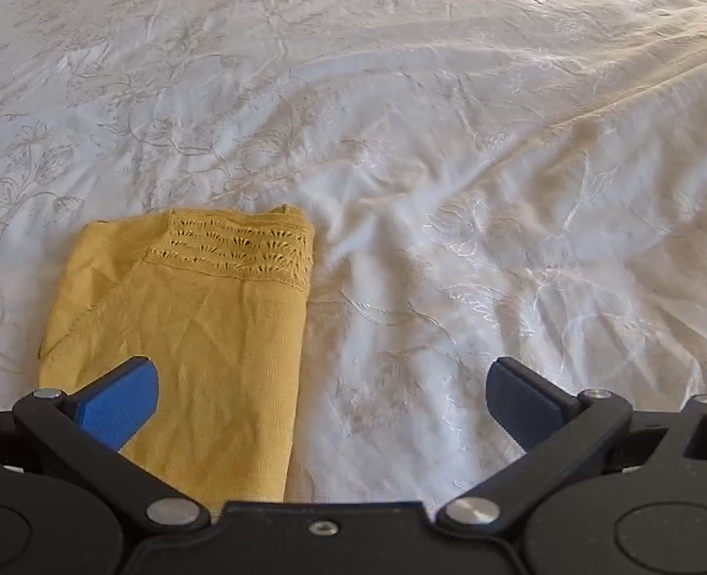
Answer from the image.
Q: How far does the camera sit from the garment at pixel (190, 343)? Use centimetres.
A: 32.9 cm
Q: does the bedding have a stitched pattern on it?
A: Yes, it does.
Q: Estimate depth: the spot at pixel (230, 296). Use centimetres.
A: 35.0 cm
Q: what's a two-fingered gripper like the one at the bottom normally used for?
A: It's used for grasping and moving objects.
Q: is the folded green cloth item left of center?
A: There's a folded cloth item left of center, but it's yellow, not green.
Q: Of the spot at pixel (622, 305) and the spot at pixel (60, 268), is the latter farther from the camera? (Y/N)
A: Y
Q: If I'm looking through this camera, how far away is the spot at pixel (402, 206)? Use centimetres.
A: 41.2 cm
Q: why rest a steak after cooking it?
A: Resting helps the meat hold on to its juices when you cut it.
